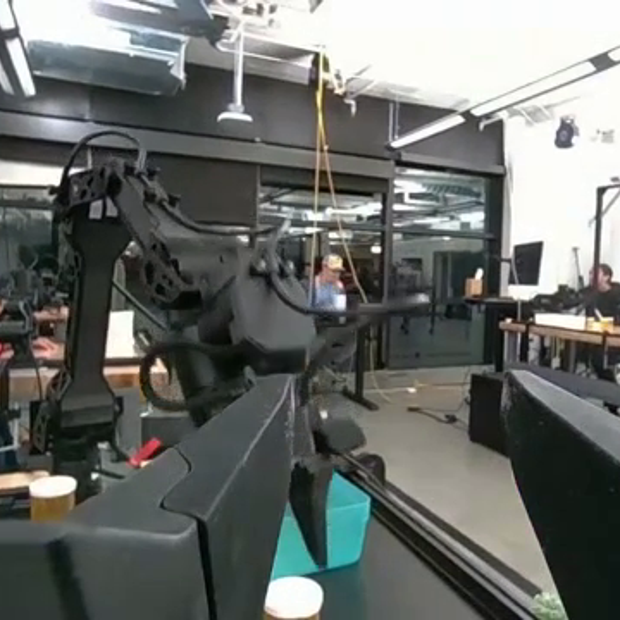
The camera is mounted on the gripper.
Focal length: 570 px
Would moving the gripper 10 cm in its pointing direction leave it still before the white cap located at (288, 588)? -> Yes
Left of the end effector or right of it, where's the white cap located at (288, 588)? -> Left
